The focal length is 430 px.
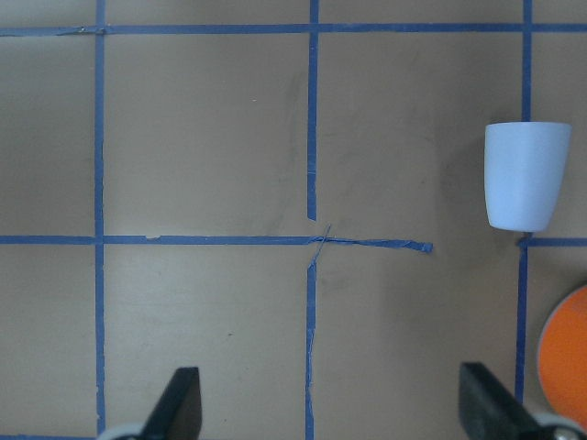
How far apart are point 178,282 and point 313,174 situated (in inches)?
7.85

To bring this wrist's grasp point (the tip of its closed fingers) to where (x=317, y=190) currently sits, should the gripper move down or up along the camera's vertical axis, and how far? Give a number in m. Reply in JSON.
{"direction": "up", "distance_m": 0.093}

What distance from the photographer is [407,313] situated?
1.598ft

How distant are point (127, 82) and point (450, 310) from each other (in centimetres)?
45.1

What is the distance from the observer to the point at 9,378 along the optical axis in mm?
504

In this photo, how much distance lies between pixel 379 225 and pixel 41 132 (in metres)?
0.40

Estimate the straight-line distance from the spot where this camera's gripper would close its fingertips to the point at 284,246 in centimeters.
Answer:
32.9

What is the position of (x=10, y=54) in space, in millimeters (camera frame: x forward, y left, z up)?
(486, 327, 192)

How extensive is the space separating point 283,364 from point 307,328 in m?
0.05

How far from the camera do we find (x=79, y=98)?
0.49 meters

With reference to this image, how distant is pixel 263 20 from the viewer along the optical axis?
1.562ft

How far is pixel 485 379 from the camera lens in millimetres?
131

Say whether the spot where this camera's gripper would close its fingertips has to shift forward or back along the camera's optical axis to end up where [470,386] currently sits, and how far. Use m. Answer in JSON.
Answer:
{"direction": "back", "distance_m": 0.024}

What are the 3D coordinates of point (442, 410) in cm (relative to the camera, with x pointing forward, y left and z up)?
(49.1, -17.1, -21.8)

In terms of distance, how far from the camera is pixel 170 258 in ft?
1.61

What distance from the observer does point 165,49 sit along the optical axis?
481 mm

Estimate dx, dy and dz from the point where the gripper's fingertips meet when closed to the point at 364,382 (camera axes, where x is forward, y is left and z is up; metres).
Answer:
(0.332, -0.069, -0.129)

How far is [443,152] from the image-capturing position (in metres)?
0.48

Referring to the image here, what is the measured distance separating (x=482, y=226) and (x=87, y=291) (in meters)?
0.46

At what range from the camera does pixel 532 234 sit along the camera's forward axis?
480 mm

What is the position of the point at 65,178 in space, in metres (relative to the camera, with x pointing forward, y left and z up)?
(0.491, 0.264, 0.050)

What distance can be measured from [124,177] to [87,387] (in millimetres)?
252
